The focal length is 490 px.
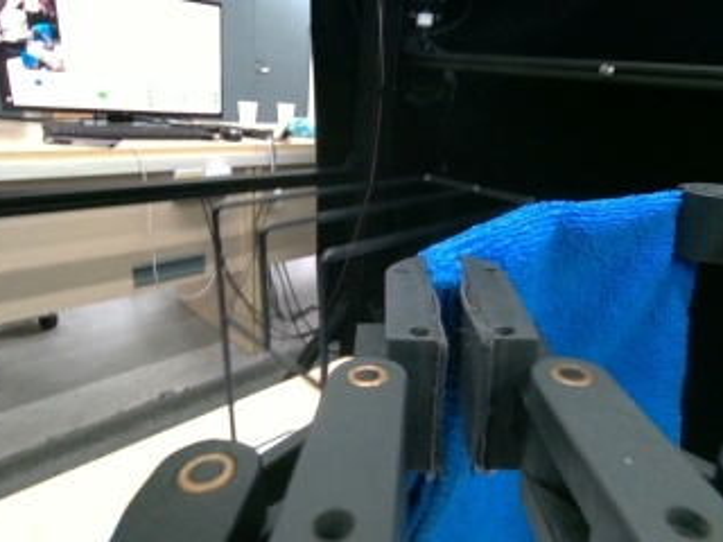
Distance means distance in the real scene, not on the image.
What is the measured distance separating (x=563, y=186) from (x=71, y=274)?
1.272m

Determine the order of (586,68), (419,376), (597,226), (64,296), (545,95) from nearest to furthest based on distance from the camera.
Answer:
(419,376) → (597,226) → (586,68) → (545,95) → (64,296)

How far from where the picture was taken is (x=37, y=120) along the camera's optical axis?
1521mm

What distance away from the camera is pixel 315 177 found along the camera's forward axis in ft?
4.254

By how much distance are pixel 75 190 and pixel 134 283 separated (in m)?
0.529

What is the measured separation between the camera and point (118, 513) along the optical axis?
42.3 cm

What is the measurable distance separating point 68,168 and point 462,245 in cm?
130.3

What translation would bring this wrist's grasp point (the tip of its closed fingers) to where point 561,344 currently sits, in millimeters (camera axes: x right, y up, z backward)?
(51, -17, -50)

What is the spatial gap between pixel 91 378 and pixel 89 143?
29.55 inches

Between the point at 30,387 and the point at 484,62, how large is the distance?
1595mm

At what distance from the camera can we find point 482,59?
118.0 cm

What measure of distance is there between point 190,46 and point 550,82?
3.706 feet

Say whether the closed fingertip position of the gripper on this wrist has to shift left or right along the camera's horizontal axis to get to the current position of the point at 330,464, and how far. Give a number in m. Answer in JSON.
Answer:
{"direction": "left", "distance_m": 0.020}

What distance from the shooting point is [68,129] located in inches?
54.97

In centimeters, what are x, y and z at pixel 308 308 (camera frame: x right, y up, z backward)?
(-20.7, -14.8, -196.3)

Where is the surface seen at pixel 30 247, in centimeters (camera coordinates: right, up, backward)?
(-80.3, 5.8, -123.7)

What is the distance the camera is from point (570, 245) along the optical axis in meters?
0.156

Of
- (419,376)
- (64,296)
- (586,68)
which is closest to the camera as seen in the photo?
(419,376)

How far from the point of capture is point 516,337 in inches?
3.06

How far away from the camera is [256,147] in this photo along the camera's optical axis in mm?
1529

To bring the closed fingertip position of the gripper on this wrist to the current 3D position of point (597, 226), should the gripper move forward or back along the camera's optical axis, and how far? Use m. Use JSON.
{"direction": "forward", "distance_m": 0.043}

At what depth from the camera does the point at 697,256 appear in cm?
16.5

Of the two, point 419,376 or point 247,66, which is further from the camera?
point 247,66

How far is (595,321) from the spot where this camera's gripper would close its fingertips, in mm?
88

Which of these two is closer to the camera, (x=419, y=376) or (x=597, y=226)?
(x=419, y=376)

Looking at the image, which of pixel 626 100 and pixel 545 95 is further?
pixel 545 95

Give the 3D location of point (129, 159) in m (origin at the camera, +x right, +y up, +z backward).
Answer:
(-0.585, 0.284, -1.277)
